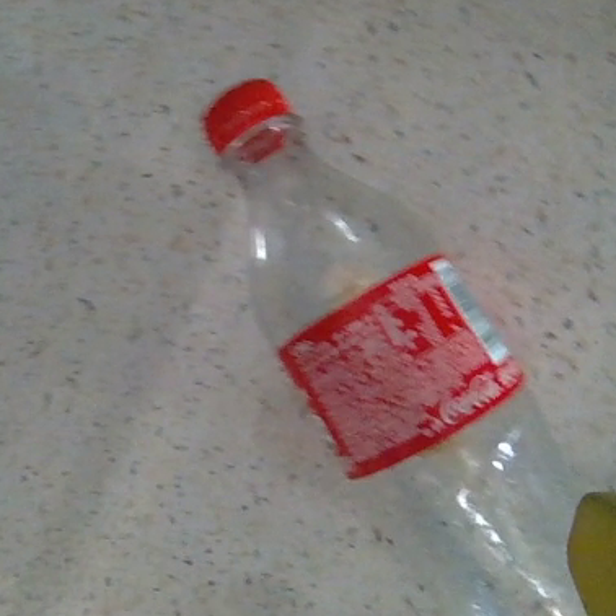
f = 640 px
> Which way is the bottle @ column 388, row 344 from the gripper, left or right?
Confirmed: right.
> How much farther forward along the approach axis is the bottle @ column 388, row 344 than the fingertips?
0.082 m in the pointing direction.
